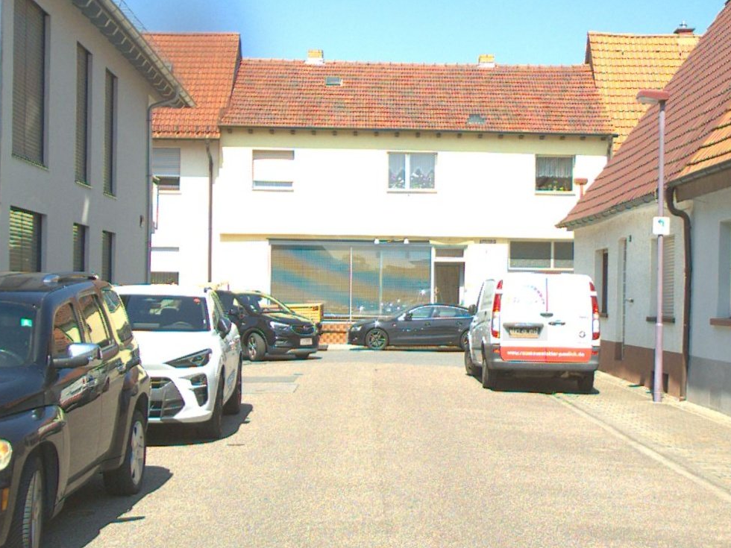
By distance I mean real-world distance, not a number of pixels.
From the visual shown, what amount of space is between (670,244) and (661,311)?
1.20m

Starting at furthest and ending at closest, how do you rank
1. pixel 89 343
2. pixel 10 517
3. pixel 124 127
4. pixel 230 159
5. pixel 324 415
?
pixel 230 159, pixel 124 127, pixel 324 415, pixel 89 343, pixel 10 517

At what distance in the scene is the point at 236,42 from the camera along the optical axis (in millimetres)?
42295

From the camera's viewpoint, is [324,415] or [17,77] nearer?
[324,415]

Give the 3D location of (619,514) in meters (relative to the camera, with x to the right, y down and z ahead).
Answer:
(1.84, 1.66, 8.62)

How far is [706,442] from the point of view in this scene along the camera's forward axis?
13110 mm

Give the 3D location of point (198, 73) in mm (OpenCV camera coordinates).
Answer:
(-5632, -6430, 40899)

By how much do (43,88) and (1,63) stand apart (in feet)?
9.14

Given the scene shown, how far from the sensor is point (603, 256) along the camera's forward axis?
86.0ft

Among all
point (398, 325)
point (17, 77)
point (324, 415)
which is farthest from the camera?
point (398, 325)

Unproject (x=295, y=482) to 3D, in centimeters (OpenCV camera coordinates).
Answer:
(-58, 163, 984)

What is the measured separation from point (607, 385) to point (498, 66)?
23423mm

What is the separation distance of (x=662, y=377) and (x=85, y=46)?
36.3 ft

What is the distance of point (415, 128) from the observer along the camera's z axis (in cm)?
3824

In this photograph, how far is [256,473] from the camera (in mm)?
10450

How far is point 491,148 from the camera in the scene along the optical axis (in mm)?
38295

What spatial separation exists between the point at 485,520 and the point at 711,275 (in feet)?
33.9

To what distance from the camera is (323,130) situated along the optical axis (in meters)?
38.0

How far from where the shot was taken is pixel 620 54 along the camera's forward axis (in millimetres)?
42030

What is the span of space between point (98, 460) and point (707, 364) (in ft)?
37.4

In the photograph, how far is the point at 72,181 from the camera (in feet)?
64.7

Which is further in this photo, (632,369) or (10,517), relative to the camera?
(632,369)

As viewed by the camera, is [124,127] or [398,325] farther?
[398,325]
